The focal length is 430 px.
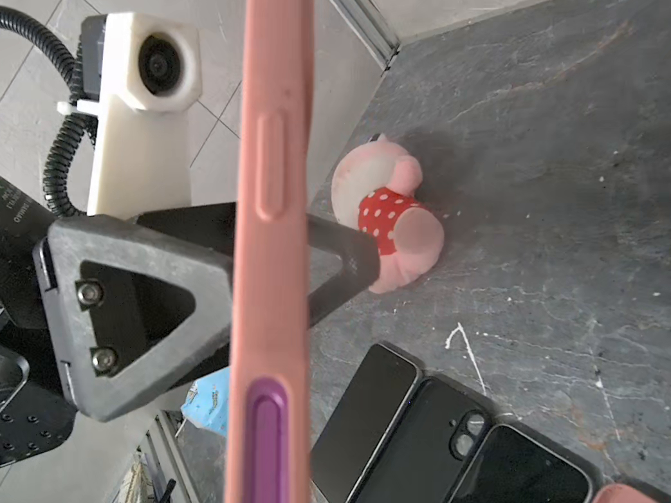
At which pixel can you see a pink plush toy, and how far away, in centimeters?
[393, 215], 45.0 centimeters

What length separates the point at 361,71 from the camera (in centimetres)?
80.4

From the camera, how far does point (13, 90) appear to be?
52.1 centimetres

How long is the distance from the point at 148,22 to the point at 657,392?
1.134ft

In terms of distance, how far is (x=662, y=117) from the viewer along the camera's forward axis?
1.315 ft

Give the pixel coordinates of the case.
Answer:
(273, 228)

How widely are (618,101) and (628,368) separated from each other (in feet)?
0.762

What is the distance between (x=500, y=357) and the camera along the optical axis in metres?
0.376

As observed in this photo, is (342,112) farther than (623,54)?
Yes

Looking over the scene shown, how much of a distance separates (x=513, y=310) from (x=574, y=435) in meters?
0.102

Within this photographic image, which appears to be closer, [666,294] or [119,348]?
[119,348]

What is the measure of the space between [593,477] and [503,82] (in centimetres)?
40.4

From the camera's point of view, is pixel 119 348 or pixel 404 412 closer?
pixel 119 348

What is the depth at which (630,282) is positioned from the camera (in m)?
0.349

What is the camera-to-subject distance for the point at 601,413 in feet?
1.031

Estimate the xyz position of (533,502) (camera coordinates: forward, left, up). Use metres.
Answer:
(0.306, -0.130, -0.158)

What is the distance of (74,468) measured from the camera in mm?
638

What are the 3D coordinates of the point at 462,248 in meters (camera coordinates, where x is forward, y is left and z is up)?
(0.460, -0.122, 0.001)

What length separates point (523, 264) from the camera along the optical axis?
1.341ft
